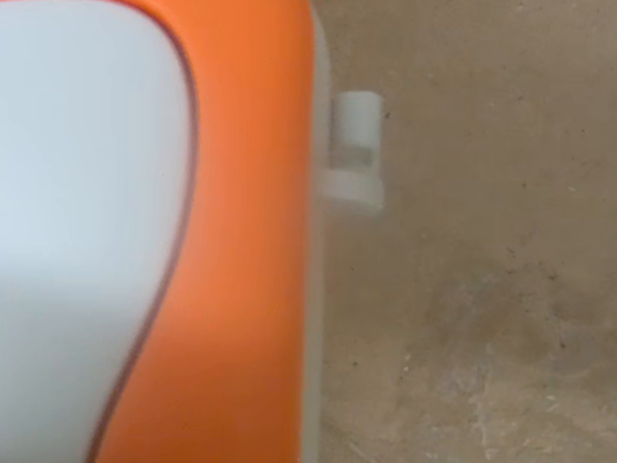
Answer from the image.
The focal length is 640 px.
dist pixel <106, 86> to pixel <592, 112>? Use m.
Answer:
0.209 m
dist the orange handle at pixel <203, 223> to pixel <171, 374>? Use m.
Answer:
0.019 m
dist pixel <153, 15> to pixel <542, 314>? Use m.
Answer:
0.192 m
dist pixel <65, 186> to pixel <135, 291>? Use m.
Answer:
0.017 m
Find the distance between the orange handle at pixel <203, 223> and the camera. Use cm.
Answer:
8.9 cm
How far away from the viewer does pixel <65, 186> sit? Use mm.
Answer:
87 mm
